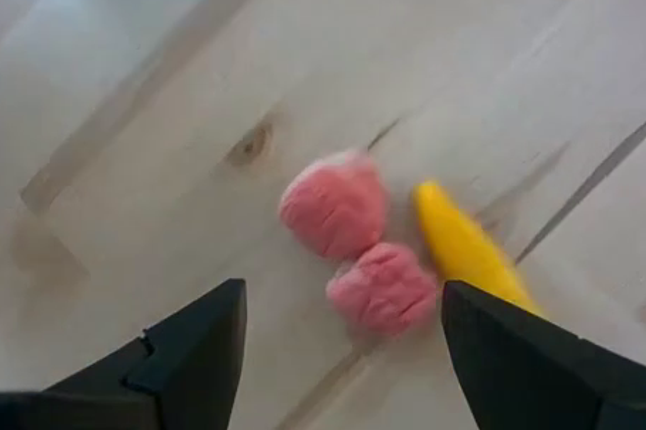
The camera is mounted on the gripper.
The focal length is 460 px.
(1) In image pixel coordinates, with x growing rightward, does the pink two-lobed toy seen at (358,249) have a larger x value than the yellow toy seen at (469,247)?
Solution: no
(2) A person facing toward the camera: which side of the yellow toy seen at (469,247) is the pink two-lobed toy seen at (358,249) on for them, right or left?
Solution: right
